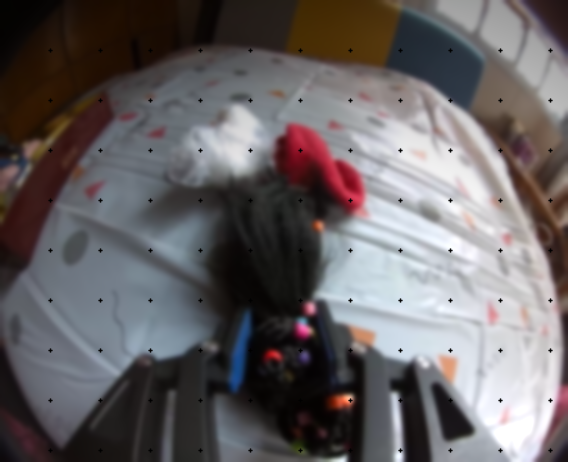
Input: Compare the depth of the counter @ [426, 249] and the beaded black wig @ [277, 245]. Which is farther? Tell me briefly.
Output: The counter is the more distant one.
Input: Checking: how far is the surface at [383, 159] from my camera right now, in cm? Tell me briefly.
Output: Around 21.4 centimetres.
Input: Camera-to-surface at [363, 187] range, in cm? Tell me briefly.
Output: Close to 16.8 centimetres.
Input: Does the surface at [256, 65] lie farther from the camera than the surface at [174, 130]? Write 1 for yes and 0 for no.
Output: 1
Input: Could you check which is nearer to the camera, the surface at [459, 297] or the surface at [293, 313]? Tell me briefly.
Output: The surface at [293, 313], I think.
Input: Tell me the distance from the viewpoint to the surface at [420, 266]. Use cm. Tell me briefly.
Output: 15.1 centimetres or so.
